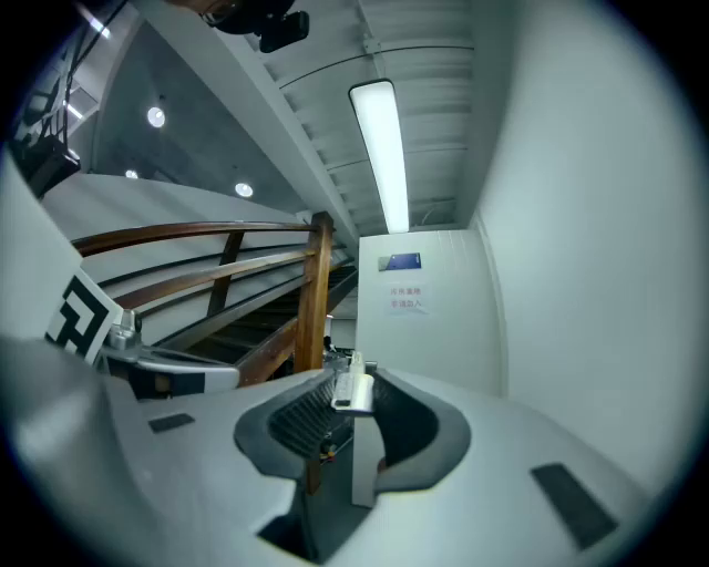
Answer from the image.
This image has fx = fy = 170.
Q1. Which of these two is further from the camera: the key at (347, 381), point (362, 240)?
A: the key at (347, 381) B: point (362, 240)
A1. B

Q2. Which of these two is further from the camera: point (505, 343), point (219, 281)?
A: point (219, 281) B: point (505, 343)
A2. A

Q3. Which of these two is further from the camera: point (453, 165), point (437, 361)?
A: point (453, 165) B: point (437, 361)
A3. A

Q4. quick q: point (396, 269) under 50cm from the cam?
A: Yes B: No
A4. B

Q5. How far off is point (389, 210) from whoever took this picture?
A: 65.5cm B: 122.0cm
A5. B

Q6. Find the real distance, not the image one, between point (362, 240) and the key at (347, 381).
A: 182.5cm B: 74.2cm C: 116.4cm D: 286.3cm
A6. C

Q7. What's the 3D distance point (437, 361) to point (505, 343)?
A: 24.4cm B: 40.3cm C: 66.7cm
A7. B

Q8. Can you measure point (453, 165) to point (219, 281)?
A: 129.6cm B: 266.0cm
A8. B

